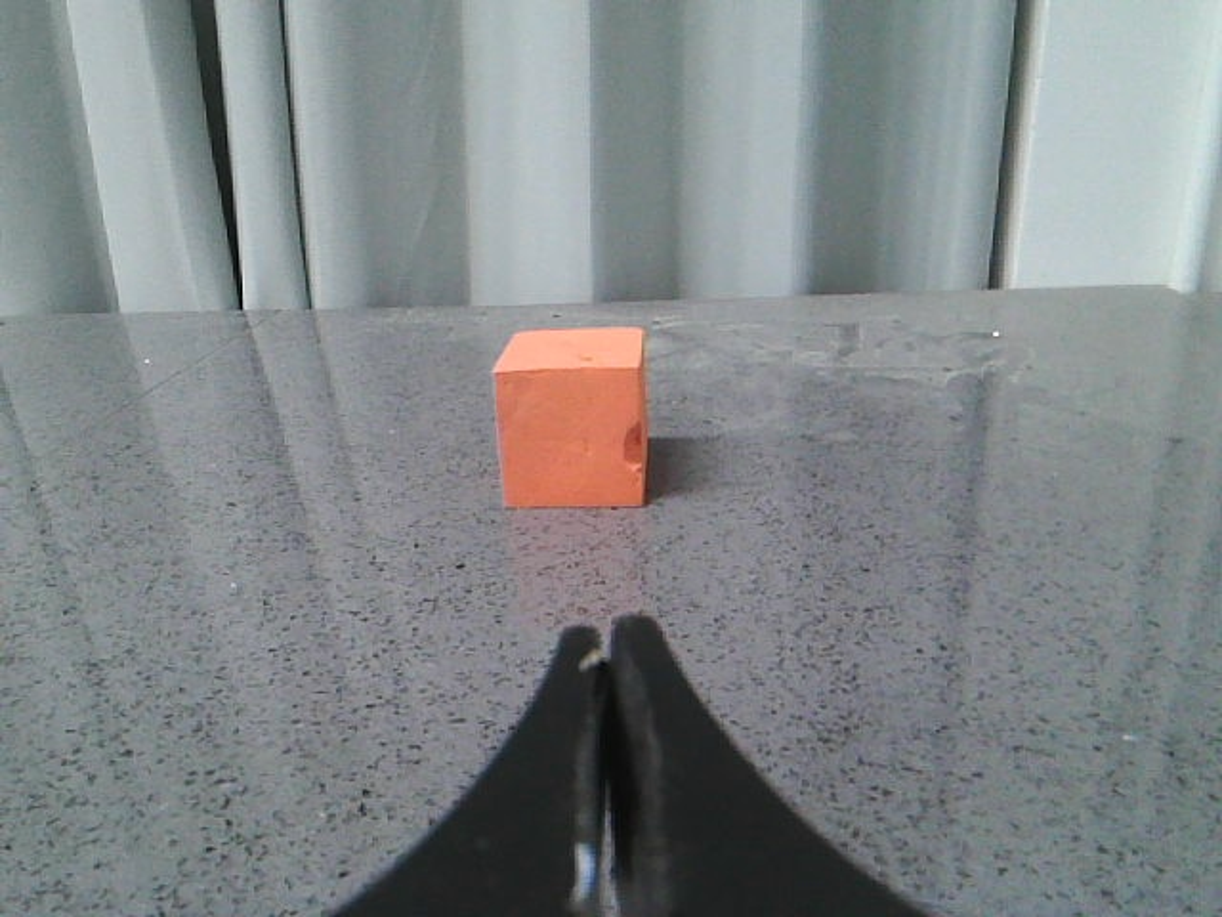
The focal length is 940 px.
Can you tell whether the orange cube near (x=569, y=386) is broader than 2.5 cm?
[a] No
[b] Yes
b
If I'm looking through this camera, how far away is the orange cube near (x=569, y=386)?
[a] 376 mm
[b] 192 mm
a
